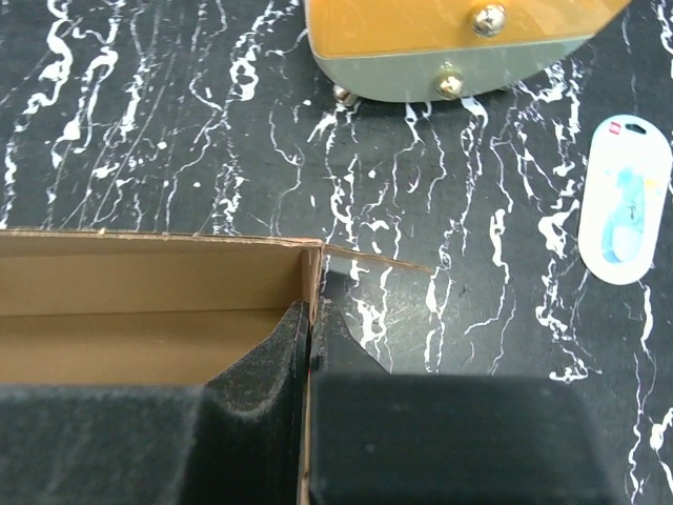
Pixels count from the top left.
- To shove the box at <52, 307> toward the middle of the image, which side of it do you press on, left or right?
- left
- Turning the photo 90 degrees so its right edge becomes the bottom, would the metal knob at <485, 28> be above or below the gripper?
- below
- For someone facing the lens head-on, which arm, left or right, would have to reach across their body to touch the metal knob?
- right
